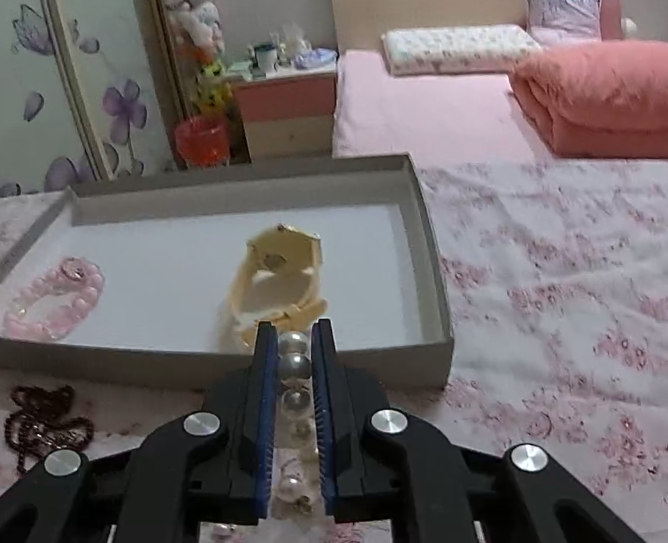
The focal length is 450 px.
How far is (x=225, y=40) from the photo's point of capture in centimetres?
201.2

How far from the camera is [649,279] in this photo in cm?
25.7

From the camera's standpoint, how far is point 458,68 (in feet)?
5.225

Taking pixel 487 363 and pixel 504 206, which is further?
pixel 504 206

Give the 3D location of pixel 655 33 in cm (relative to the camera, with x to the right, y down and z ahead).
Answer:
(181.9, -121.8, 177.3)

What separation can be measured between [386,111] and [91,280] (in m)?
1.229

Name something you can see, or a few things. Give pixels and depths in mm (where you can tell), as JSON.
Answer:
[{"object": "grey tray", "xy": [432, 259]}, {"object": "pearl strand", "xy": [294, 366]}, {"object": "cream watch", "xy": [281, 274], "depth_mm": 301}]

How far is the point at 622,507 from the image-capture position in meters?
0.151

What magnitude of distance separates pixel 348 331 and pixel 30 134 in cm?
139.8

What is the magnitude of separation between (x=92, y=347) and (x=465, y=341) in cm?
20.2

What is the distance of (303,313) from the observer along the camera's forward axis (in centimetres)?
24.9

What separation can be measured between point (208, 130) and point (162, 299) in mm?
1798

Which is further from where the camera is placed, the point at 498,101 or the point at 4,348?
the point at 498,101

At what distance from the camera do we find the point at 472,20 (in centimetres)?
181.8

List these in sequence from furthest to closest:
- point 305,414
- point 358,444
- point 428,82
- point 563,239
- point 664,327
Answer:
point 428,82
point 563,239
point 664,327
point 305,414
point 358,444

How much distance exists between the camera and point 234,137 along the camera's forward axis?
2.074 meters

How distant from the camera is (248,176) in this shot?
37.9 cm

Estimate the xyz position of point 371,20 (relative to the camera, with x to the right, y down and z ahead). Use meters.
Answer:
(0.193, -1.147, 1.864)
